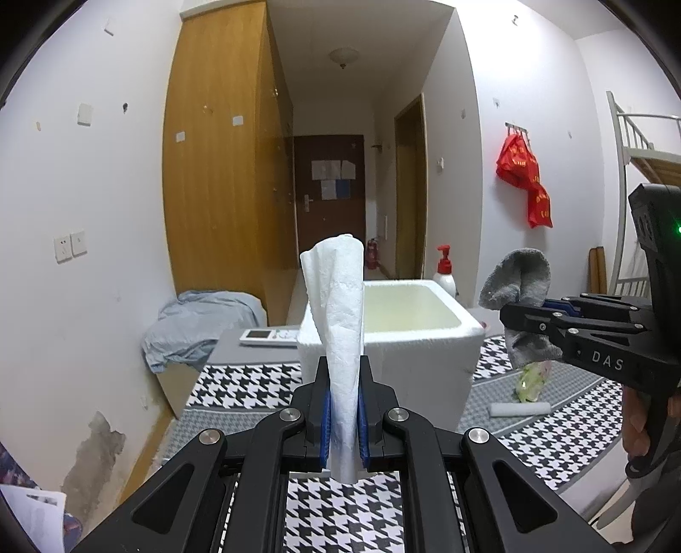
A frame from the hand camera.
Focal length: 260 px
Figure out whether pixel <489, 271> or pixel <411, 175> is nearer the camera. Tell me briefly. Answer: Should be pixel <489, 271>.
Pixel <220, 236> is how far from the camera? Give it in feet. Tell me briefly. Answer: Approximately 4 feet.
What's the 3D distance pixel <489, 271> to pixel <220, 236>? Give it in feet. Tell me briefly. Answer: Somewhere around 5 feet.
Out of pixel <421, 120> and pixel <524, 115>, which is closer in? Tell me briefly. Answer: Pixel <524, 115> is closer to the camera.
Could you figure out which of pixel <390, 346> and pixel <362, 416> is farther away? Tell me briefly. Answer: Pixel <390, 346>, by depth.
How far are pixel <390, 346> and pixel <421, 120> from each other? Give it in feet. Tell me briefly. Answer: They're about 8 feet apart.
